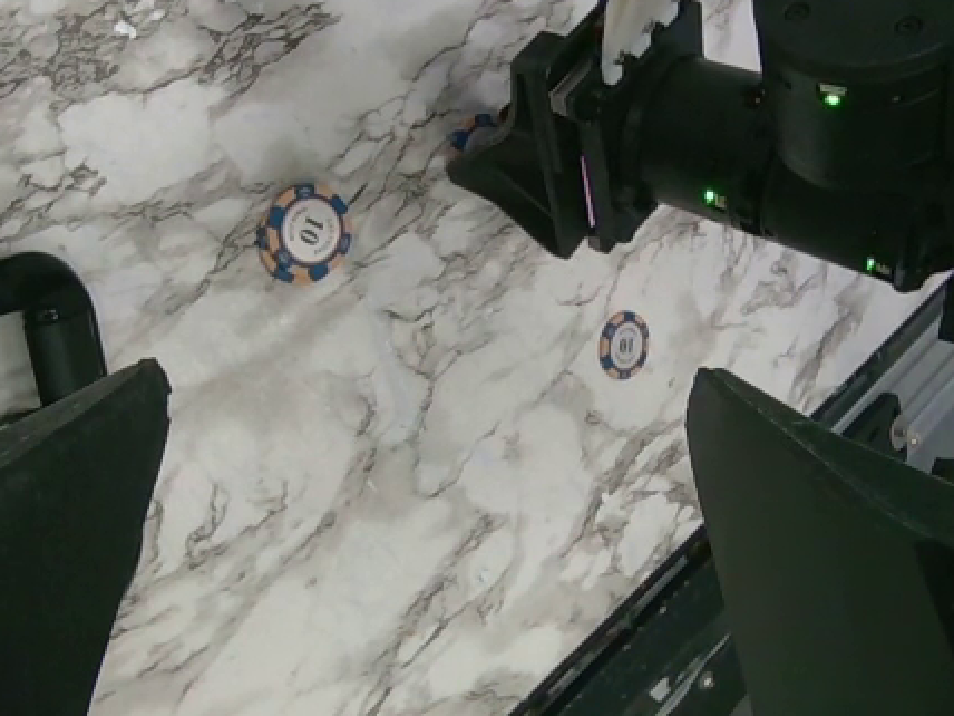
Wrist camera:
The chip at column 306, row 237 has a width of 4.1 cm.
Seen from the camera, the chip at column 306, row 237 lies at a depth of 37.3 cm.
